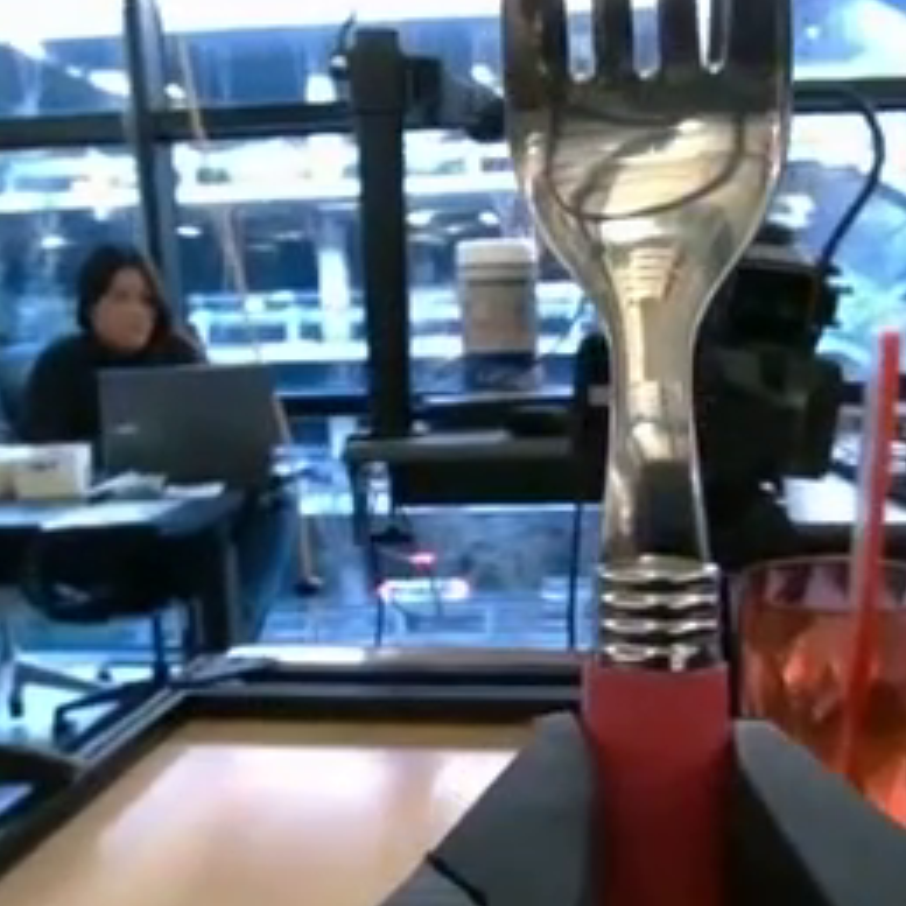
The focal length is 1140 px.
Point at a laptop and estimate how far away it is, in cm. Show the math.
Location: (187, 418)
Endpoints: (103, 425), (278, 425)
Apparent size = 278 − 103 = 175 px
Physical size ≈ 35.3 cm
Distance from the camera = focal length × physical size / apparent size = 1140 × 35.3 / 175 = 230.0 cm
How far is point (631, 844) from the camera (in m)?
0.094
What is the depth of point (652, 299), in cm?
10.1
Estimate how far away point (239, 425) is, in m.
2.371
